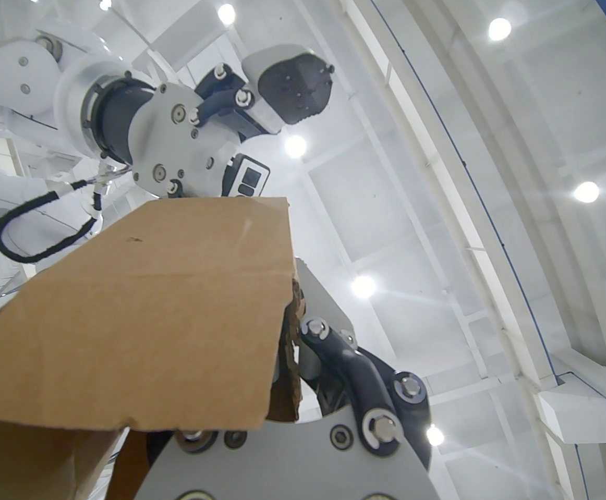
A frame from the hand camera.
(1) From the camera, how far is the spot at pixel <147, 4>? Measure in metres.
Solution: 4.67 m
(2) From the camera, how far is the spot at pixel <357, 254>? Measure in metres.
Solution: 4.93 m
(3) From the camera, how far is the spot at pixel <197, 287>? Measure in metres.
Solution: 0.06 m
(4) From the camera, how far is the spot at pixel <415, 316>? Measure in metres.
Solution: 4.60 m
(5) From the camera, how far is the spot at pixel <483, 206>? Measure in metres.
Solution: 3.92 m
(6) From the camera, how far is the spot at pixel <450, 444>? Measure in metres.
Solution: 4.27 m
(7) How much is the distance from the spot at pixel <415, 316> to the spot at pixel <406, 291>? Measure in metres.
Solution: 0.48 m
